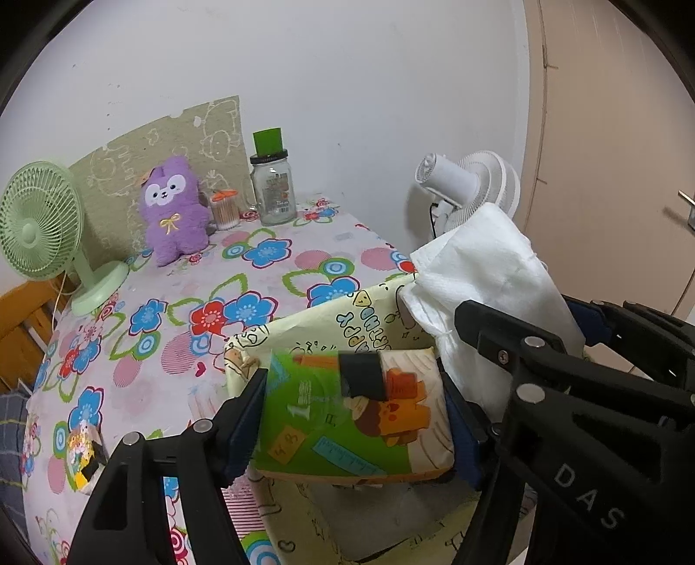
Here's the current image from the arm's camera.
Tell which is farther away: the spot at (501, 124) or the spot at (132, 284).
The spot at (501, 124)
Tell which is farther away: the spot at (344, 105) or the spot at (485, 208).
The spot at (344, 105)
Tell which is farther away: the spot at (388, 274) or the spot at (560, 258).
The spot at (560, 258)
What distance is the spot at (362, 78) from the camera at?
Roughly 486 mm
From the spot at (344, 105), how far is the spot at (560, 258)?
Roughly 977 mm
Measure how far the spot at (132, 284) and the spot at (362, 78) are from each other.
Roughly 694 mm
